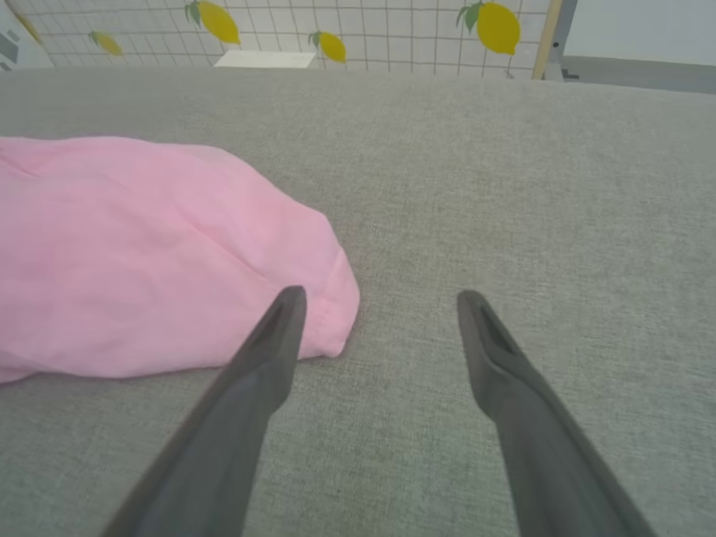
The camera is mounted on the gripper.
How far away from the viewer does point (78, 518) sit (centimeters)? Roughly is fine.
I'd say 15 cm.
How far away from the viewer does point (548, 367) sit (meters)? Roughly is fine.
The camera is 0.16 m from point (548, 367).
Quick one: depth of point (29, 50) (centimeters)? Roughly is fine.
Point (29, 50) sits about 101 cm away.
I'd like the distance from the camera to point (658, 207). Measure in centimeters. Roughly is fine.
Roughly 20 cm.
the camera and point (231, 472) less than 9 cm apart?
yes
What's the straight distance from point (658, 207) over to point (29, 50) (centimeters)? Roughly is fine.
About 143 cm.
